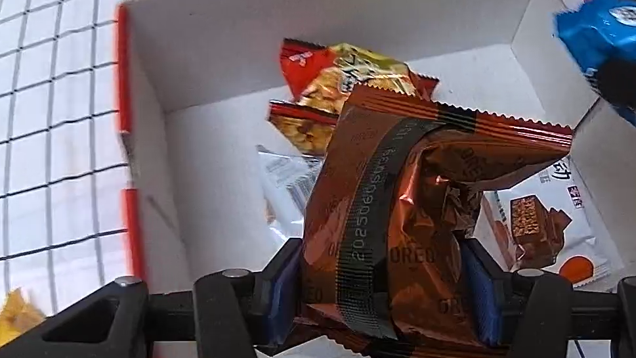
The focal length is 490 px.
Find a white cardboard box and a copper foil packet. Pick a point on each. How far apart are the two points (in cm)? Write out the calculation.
White cardboard box: pixel (466, 12), depth ~ 34.1 cm
Copper foil packet: pixel (407, 172), depth ~ 12.2 cm
Difference across the image ~ 10.9 cm
Depth difference = 34.1 - 12.2 = 21.9 cm
Straight-line distance = sqrt(difference across the image**2 + depth difference**2) = sqrt(10.9**2 + 21.9**2) = 24.5 cm
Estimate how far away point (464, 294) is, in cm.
11.7
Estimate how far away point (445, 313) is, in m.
0.114
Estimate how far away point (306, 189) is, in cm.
27.0
